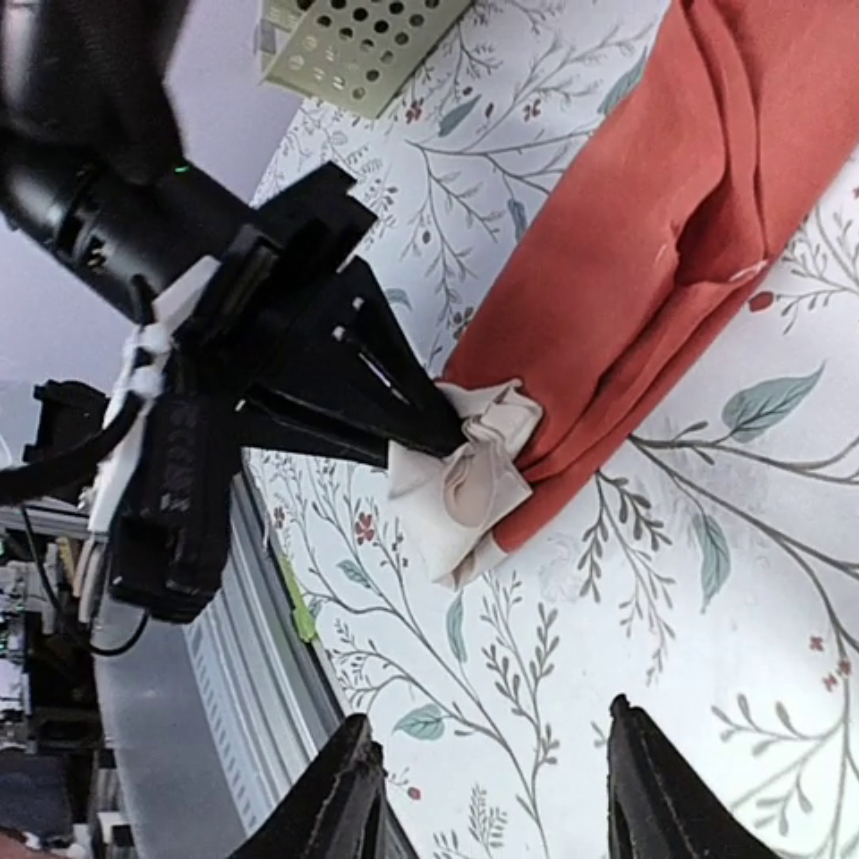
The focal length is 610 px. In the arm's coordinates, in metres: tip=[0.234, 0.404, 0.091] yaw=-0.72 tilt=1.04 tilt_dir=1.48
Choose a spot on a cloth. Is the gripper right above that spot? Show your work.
Cloth: pixel (652, 242)
Spot straight below the gripper: (709, 682)
Error right in the picture ≈ 0.007 m (measured in the arm's xy plane; from this camera angle, the point appears left of the landing spot)
Error up in the picture ≈ 0.126 m
Picture right, in the arm's axes = (cos(yaw), sin(yaw)) = (cos(-0.72), sin(-0.72)) = (0.752, -0.659)
Picture up, in the arm's axes = (-sin(yaw), cos(yaw)) = (0.659, 0.752)
Move = error right × picture right + error up × picture up = 0.007 × (0.752, -0.659) + 0.126 × (0.659, 0.752) = (0.088, 0.090) m
Goal = tip + move = (0.234, 0.404) + (0.088, 0.090) = (0.322, 0.494) m
Distance to move = √(0.088² + 0.090²) = 0.126 m
Lined up (within 0.02 m)? 0.126 ≥ 0.02, so no
